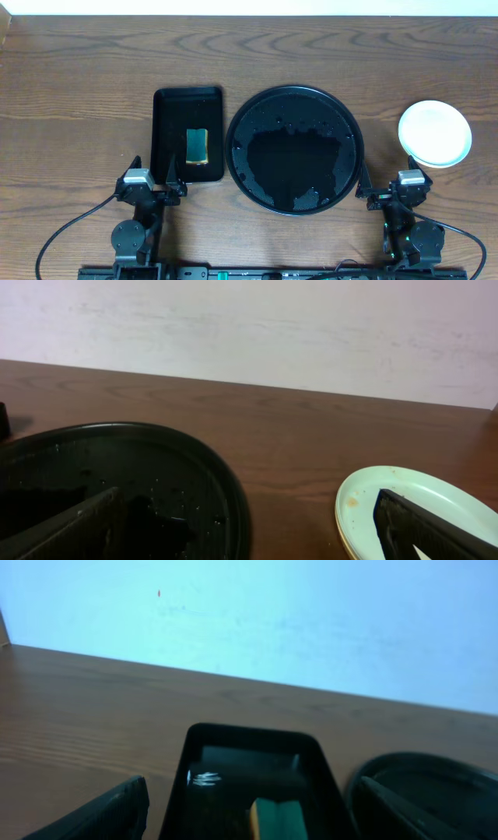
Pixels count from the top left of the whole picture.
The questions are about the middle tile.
Left or right of the claw is the top plate @ (x=365, y=515)?
=> Right.
vertical offset of the top plate @ (x=365, y=515) from the tool axis in the gripper's frame in inches?
=> Down: 5.8 inches.
What forward advance puts the fingertips level with the top plate @ (x=365, y=515) in inches?
=> 5.6 inches.
